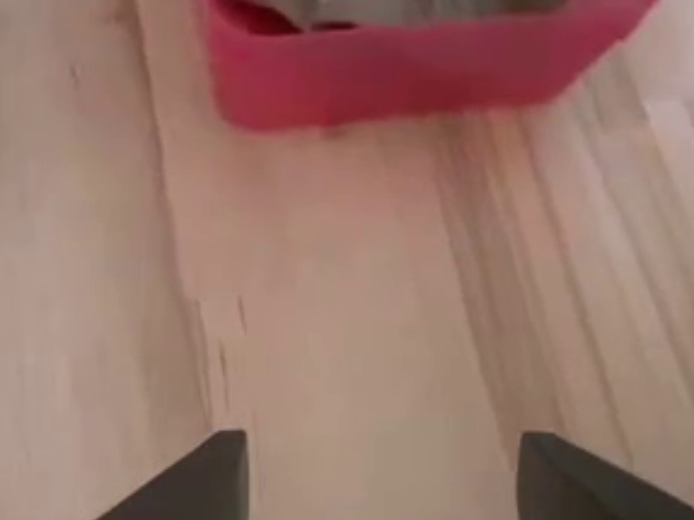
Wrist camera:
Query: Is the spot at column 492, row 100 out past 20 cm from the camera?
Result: Yep
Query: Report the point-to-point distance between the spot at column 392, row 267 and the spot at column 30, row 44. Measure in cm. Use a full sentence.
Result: As the crow flies, the spot at column 392, row 267 to the spot at column 30, row 44 is 18.3 cm.
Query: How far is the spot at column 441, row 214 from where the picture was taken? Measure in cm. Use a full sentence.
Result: The spot at column 441, row 214 has a depth from the camera of 34.4 cm.
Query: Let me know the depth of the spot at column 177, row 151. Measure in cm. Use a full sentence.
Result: Relative to the camera, the spot at column 177, row 151 sits at a depth of 33.3 cm.
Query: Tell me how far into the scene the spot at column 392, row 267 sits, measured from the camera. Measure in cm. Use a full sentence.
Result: The camera sees the spot at column 392, row 267 at a depth of 32.9 cm.
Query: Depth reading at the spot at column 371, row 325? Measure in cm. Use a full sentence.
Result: The depth of the spot at column 371, row 325 is 31.5 cm.
